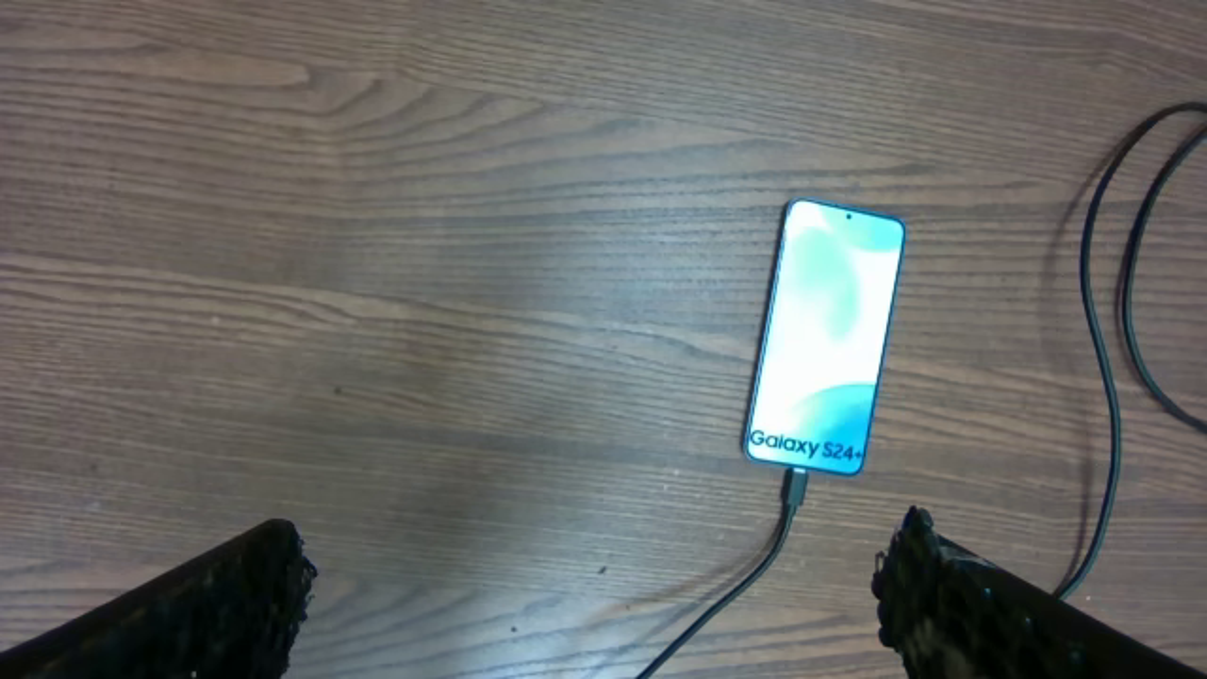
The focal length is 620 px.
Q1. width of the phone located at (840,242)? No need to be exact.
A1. My estimate is 0.08 metres.

